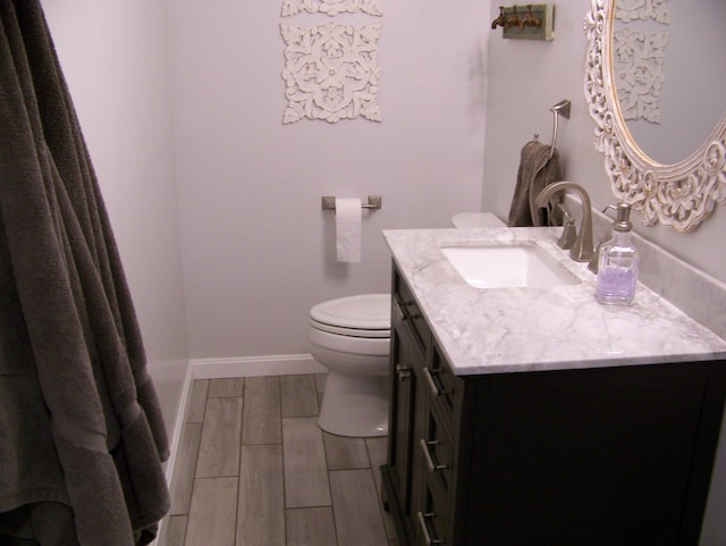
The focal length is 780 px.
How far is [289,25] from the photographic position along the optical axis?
111 inches

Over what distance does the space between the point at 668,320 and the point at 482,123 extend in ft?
5.40

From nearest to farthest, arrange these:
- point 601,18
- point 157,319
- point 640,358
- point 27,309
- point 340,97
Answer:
point 27,309 < point 640,358 < point 601,18 < point 157,319 < point 340,97

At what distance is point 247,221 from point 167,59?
67 cm

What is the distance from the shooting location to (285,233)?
10.1 feet

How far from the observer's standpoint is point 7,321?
1016 millimetres

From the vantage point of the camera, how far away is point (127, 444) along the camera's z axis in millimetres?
1203

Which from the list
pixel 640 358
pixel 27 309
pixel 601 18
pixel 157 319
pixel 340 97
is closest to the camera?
pixel 27 309

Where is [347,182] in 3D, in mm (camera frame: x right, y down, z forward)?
(-59, -352, 3029)

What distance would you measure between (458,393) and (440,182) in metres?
1.80

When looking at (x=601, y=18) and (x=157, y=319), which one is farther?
(x=157, y=319)

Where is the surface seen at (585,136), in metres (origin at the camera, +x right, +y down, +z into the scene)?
(0.59, -0.36, 2.07)

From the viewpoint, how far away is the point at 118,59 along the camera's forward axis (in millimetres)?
1941

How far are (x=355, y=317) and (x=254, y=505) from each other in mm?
699

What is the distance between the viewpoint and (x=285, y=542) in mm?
2225

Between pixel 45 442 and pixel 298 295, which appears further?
pixel 298 295

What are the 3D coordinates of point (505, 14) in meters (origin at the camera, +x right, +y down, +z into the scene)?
(0.46, -0.84, 2.55)

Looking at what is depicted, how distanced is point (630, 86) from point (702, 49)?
271 millimetres

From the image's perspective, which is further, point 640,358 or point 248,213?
point 248,213

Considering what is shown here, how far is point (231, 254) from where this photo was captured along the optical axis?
10.1 ft

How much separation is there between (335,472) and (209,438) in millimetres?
499

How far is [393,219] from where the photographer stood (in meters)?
3.11

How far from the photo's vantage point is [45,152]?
3.35 feet
